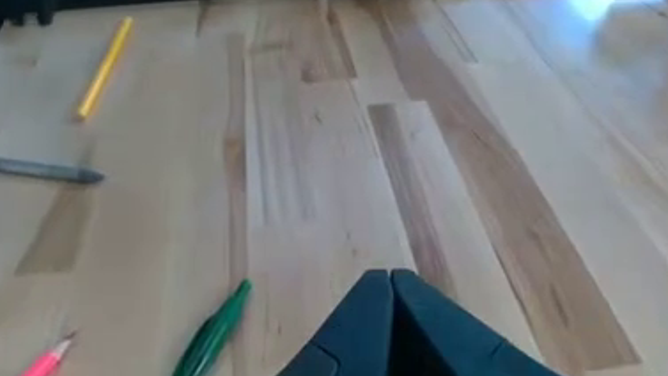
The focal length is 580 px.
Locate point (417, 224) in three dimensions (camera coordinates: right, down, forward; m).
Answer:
(0.047, 0.020, 0.322)

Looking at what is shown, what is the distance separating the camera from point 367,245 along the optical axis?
1.021 feet

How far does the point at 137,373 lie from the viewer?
0.255m

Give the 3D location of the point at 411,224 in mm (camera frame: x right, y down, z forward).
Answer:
(44, 20, 322)

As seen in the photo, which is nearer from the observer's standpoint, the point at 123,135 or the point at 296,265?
the point at 296,265

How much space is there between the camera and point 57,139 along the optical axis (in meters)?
0.394

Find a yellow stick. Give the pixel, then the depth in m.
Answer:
(103, 66), 0.460 m

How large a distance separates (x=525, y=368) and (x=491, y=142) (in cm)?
32.5

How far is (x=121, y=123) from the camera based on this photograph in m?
0.407

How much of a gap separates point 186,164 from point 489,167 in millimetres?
192

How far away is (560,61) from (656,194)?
0.161 metres

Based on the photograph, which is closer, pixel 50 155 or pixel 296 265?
pixel 296 265

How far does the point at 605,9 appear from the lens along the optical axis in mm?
526

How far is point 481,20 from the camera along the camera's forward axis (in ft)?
1.699

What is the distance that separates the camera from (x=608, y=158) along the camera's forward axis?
1.189 ft

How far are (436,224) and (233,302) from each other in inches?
4.77

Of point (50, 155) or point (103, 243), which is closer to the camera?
point (103, 243)

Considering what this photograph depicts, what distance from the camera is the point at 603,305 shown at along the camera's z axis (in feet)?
0.906
